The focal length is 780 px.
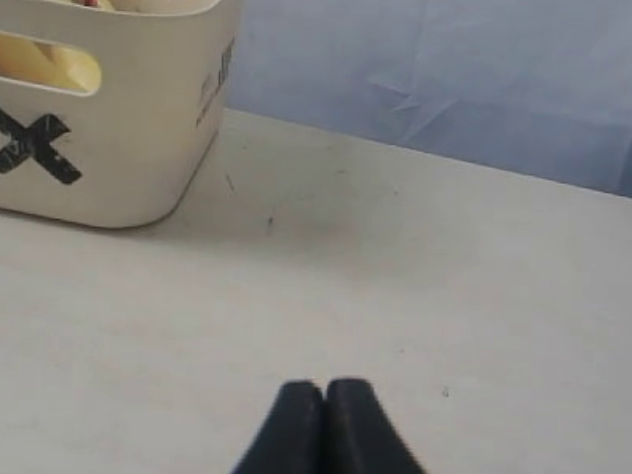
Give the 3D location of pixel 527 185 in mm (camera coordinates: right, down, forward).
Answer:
(177, -43, 658)

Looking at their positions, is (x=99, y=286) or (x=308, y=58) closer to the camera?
(x=99, y=286)

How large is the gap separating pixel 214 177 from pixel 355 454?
495 millimetres

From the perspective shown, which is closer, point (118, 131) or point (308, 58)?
point (118, 131)

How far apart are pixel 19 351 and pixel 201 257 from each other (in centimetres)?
13.0

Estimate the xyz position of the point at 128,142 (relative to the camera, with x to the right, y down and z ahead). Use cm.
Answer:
(-10.8, -5.5, 45.6)

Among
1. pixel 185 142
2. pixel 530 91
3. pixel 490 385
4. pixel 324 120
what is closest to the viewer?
pixel 490 385

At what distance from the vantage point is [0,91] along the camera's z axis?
17.29 inches

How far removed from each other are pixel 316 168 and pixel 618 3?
322 mm

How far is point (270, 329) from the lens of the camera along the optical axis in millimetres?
437

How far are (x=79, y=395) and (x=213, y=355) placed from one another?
7.1 centimetres

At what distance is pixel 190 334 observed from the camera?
0.421 m

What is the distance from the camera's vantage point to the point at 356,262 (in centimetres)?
51.1

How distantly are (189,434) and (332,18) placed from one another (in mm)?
513

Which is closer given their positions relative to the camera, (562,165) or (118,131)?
(118,131)

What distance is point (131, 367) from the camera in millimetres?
392

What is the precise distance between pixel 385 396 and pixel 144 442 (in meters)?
0.124

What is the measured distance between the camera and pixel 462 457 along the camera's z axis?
37.9cm

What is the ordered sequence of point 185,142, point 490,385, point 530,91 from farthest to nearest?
point 530,91, point 185,142, point 490,385

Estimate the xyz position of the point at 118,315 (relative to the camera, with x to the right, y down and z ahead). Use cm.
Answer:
(-10.6, 4.2, 42.5)

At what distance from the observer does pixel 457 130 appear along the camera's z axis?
79.3 cm

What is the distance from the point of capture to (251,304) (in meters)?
0.453

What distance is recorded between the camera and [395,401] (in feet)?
1.325
